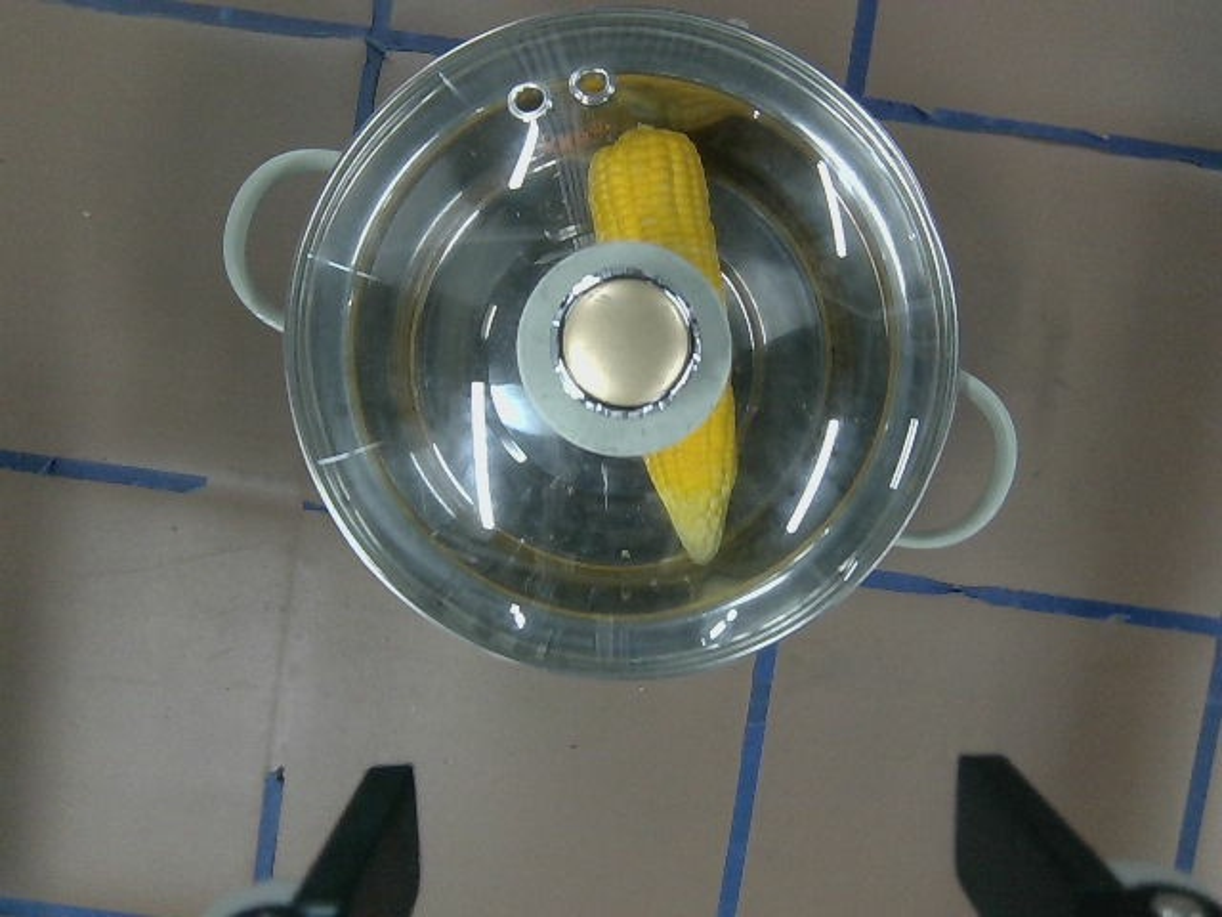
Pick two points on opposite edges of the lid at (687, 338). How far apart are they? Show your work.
Physical size ~ 23.8 cm
Endpoints: (286, 365), (953, 321)
Apparent size = sqrt((953 - 286)**2 + (365 - 321)**2) = 668 px
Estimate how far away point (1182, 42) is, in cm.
43.5
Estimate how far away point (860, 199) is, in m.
0.319
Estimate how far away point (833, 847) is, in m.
0.460
